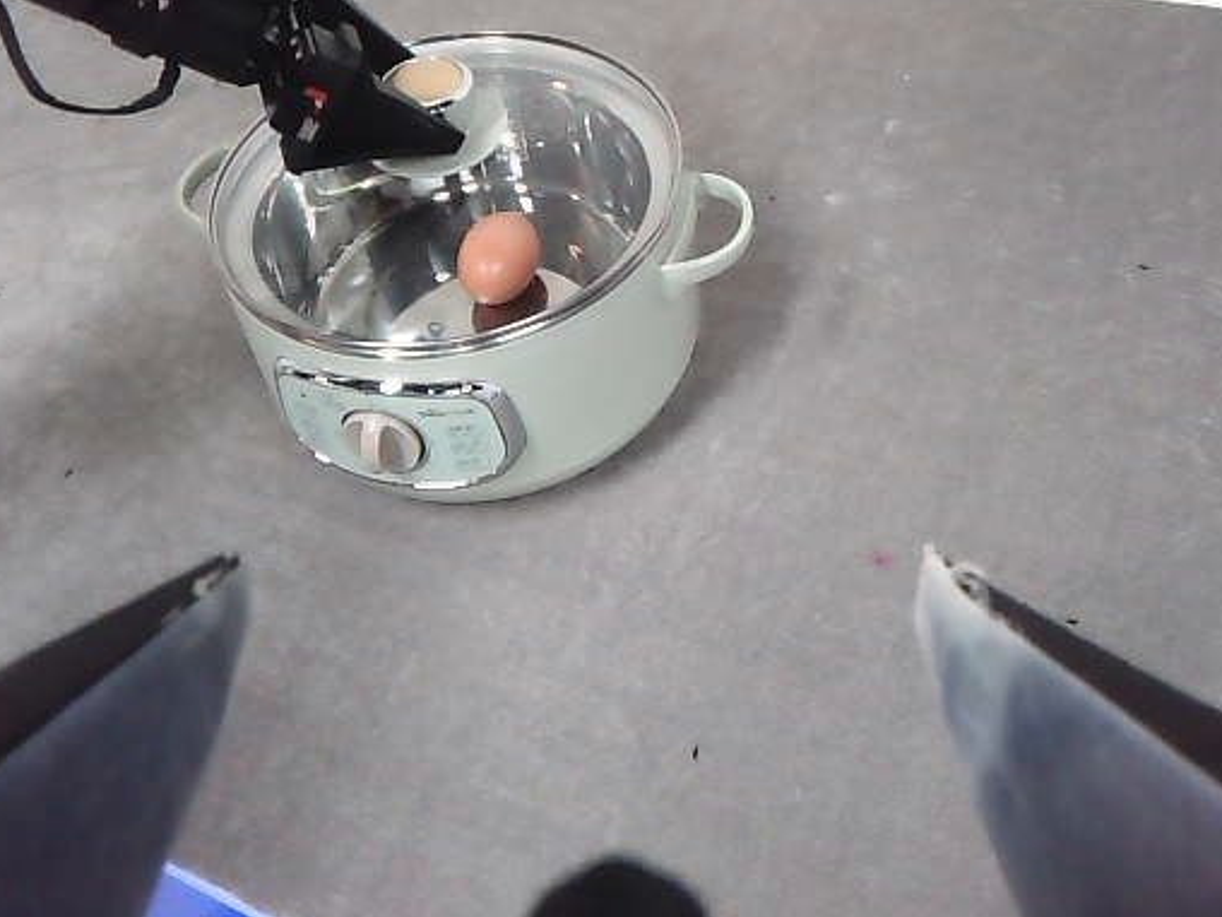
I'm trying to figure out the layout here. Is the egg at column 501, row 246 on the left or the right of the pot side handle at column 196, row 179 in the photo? right
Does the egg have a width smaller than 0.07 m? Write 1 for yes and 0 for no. 1
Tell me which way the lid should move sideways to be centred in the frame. right
